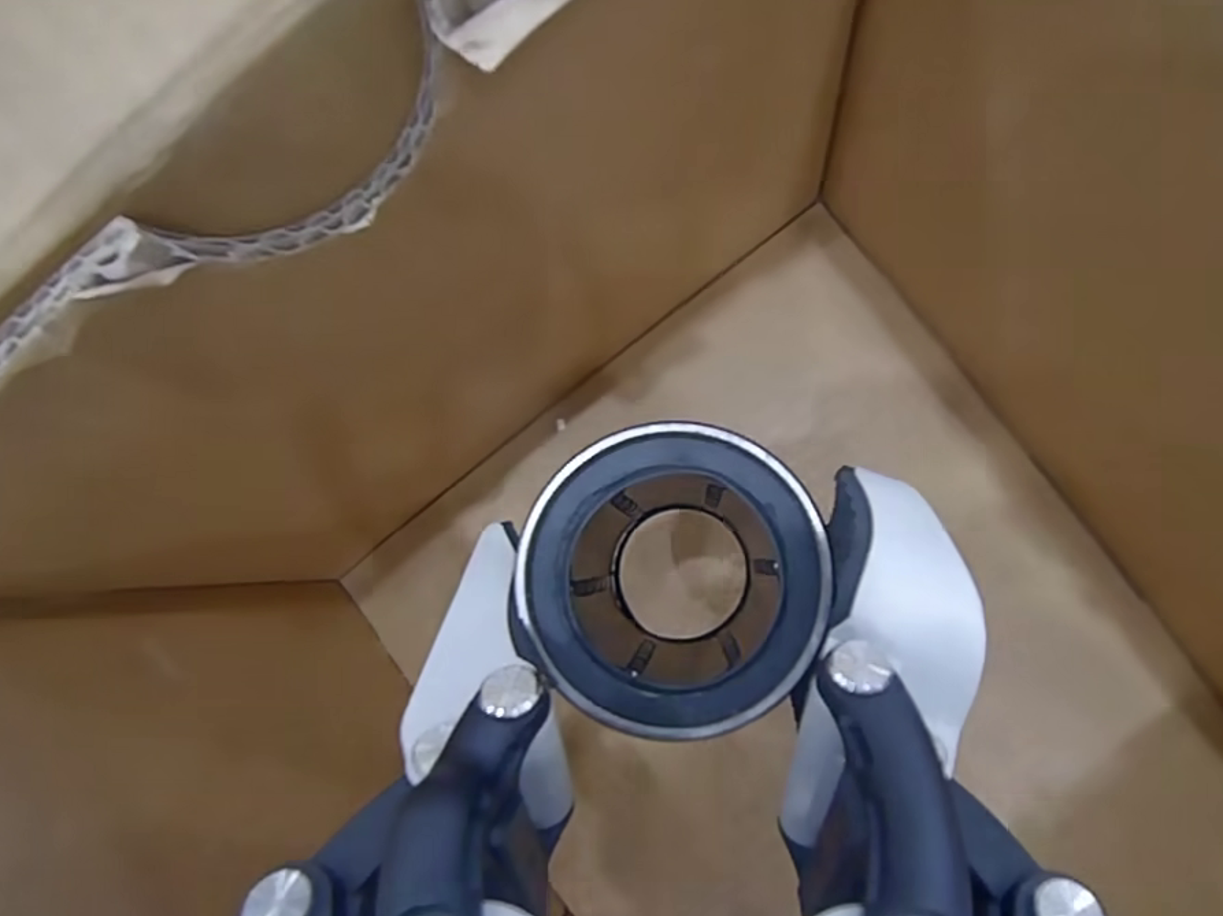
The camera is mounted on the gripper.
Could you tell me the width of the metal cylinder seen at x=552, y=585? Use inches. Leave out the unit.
1.9
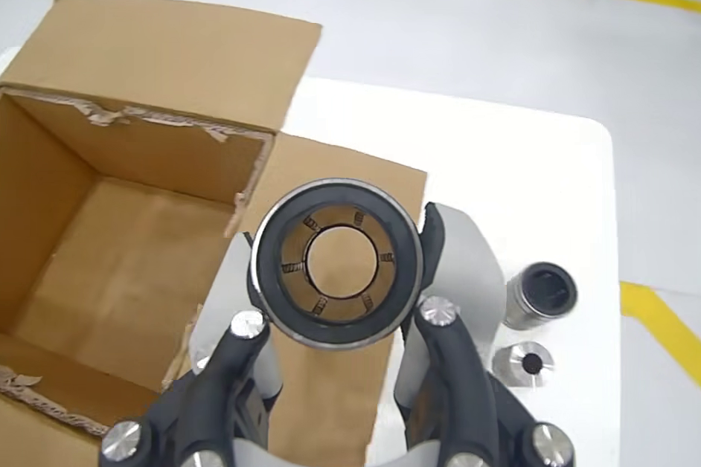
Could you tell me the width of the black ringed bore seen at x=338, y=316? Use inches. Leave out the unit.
1.8
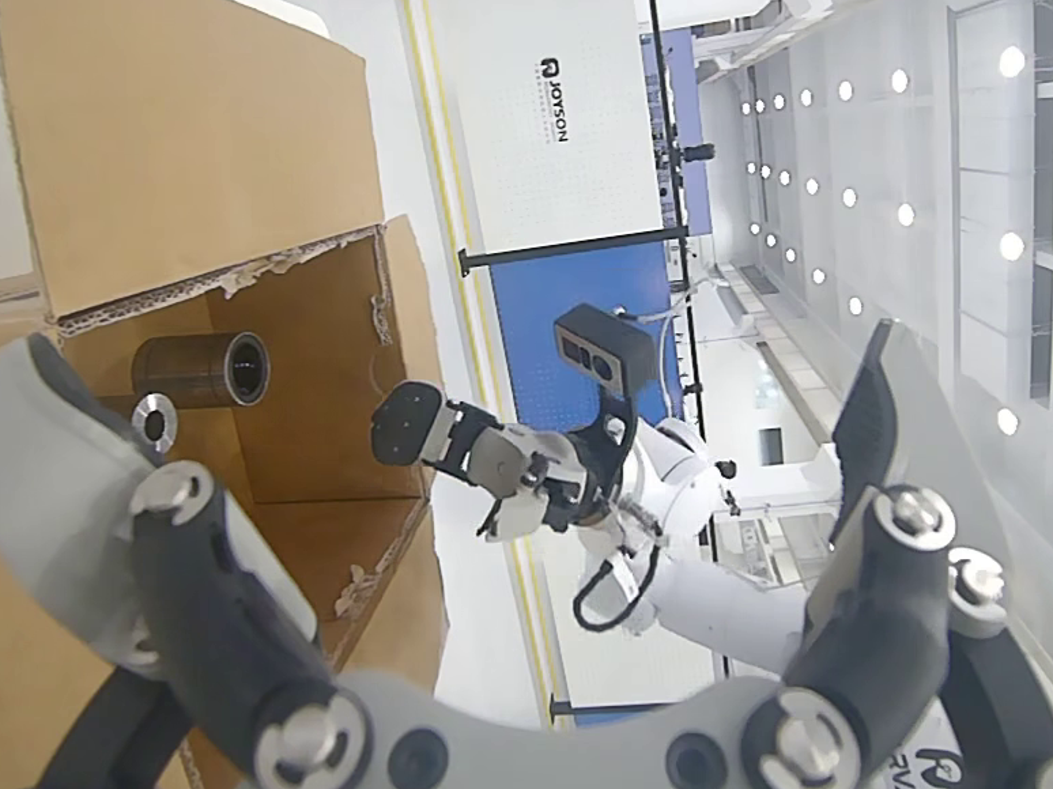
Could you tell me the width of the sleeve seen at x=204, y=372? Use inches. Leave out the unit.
2.0
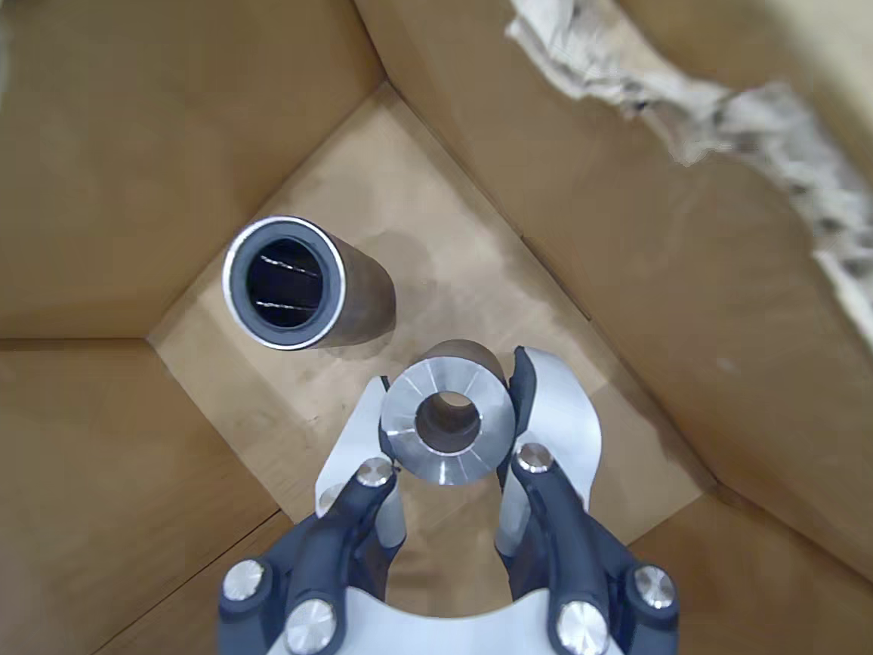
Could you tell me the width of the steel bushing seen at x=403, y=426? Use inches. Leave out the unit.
1.4
